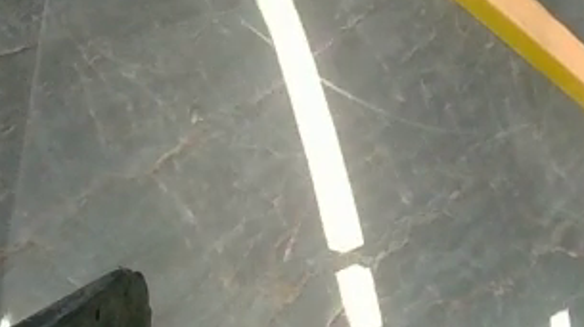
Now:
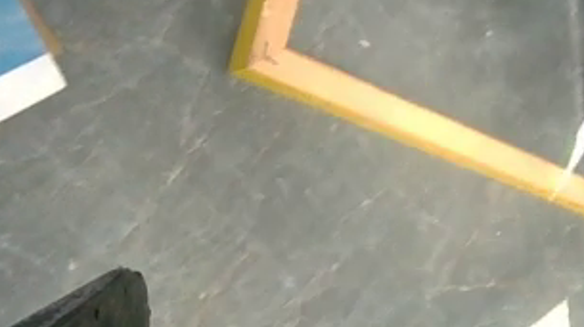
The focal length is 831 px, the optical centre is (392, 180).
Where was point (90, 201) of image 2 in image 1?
[230, 53]
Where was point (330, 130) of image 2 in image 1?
[485, 47]
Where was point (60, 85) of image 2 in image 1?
out of view
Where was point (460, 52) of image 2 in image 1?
out of view
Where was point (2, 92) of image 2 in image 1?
out of view
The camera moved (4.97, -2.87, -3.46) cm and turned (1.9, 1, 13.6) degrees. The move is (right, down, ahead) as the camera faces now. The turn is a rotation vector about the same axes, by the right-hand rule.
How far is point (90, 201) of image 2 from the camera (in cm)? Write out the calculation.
In image 1: (230, 53)
Lens distortion: small
Without the rotation = (230, 53) rotated by (-1.9, -1, -13.6) degrees = (194, 124)
Parallax in x = 194 - 90 = 104 px
Pixels from centre = 194 - 392 = -198 px
Depth = (focal length * move right - pixels from centre * move ahead) / parallax = (831 * 4.97 - (-198) * (-3.46)) / 104 = (4130.07 - 685.08) / 104 = 3444.99 / 104 = 33.1 cm
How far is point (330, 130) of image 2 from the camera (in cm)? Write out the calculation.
In image 1: (485, 47)
Lens distortion: small
Without the rotation = (485, 47) rotated by (-1.9, -1, -13.6) degrees = (440, 59)
Parallax in x = 440 - 330 = 110 px
Pixels from centre = 440 - 392 = 48 px
Depth = (focal length * move right - pixels from centre * move ahead) / parallax = (831 * 4.97 - 48 * (-3.46)) / 110 = (4130.07 - (-166.08)) / 110 = 4296.15 / 110 = 39.1 cm
